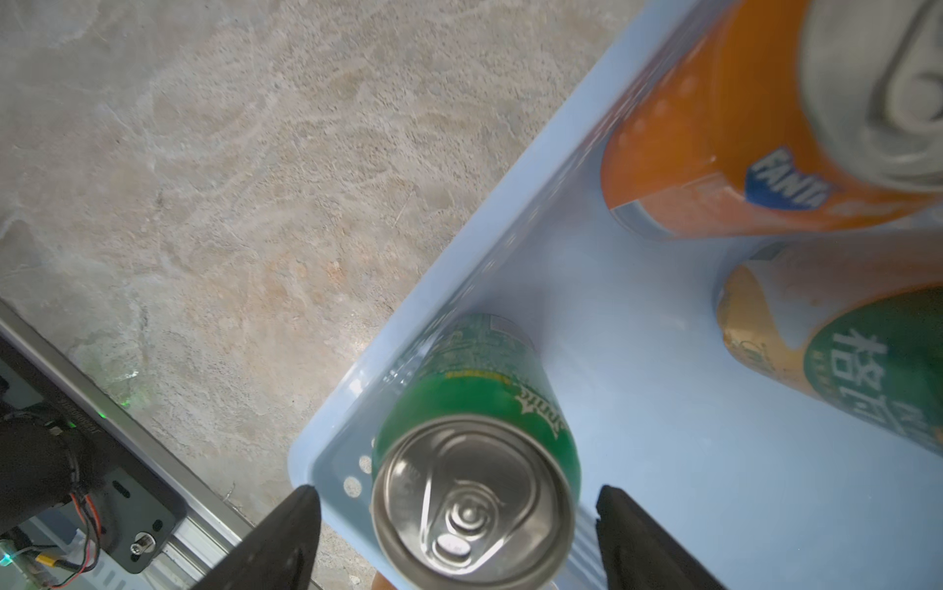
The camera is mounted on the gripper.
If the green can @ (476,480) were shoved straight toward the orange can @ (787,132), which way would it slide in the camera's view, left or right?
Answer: Right.
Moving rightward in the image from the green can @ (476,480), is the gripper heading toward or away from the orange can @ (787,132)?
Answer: Toward.
